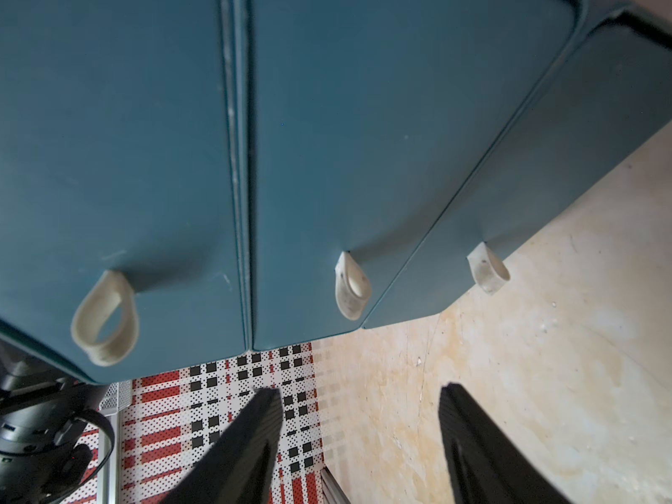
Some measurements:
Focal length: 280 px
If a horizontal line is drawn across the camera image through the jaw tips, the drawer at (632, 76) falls above it.
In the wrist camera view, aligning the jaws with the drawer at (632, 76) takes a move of 7.2 cm right and 9.3 cm up.
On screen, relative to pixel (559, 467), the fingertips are higher.
